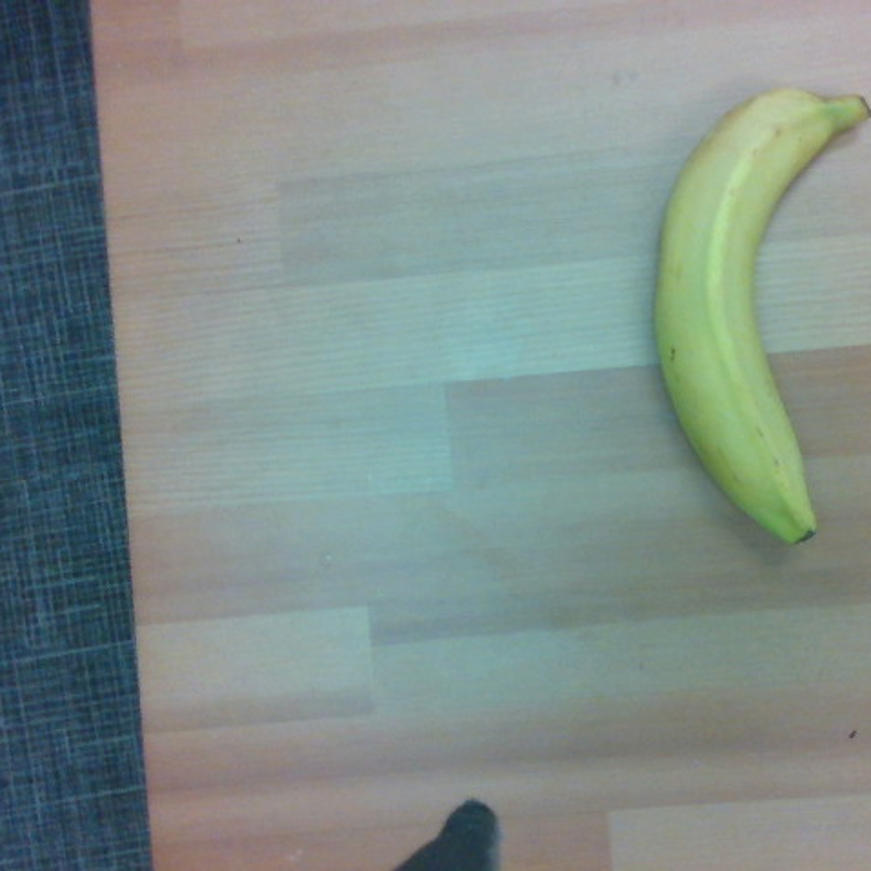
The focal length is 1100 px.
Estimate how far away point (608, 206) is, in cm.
42.1
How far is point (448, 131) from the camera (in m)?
0.424
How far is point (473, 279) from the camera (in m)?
0.421
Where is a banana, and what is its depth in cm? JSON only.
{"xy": [740, 171], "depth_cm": 39.2}
